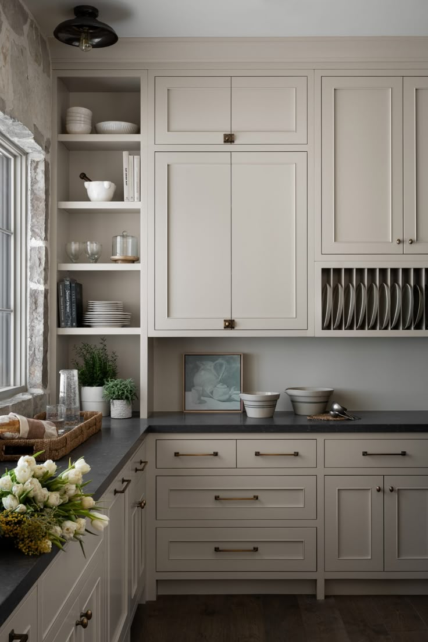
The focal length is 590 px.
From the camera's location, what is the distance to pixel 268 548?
2.88 metres

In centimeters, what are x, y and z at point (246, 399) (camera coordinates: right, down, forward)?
(17, 41, 310)

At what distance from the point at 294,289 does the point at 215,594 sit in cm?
157

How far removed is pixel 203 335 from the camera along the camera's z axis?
306cm

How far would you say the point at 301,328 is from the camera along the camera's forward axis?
307 centimetres

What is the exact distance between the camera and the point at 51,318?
3.04m

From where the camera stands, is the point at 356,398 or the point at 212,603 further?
the point at 356,398

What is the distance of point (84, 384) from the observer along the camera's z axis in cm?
317

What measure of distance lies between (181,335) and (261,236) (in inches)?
25.9

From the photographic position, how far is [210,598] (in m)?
2.89

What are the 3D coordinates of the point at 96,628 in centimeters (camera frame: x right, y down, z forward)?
(-35, 93, 179)

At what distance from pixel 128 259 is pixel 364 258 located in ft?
4.03

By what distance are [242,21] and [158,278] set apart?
4.27 ft

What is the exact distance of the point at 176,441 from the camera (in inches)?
114

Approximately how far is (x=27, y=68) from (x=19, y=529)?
215 centimetres

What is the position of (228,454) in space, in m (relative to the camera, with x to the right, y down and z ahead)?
(0.07, 0.65, 2.89)

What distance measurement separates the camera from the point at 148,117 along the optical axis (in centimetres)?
305

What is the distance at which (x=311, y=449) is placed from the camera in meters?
2.88

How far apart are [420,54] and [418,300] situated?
1.26m

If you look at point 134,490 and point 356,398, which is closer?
point 134,490
